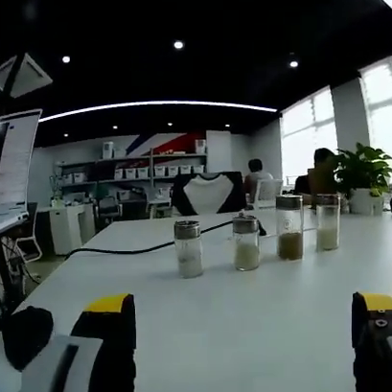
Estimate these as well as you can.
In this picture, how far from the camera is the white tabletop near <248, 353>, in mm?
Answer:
I'd say 131 mm.
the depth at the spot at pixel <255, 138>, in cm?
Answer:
It's 534.4 cm away.
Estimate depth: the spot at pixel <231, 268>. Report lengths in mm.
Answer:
Roughly 334 mm.
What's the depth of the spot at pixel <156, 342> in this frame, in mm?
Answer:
Around 157 mm.
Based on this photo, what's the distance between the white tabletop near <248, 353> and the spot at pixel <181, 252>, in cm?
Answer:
My estimate is 19.6 cm.
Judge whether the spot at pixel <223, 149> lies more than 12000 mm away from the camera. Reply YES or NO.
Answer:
NO.
